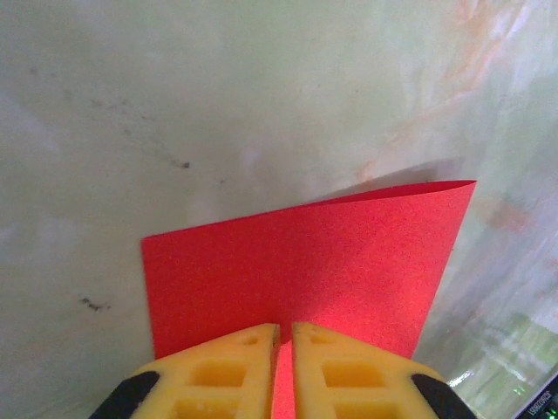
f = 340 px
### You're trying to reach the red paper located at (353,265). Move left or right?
right

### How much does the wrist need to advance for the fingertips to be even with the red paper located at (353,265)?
around 0.8 centimetres

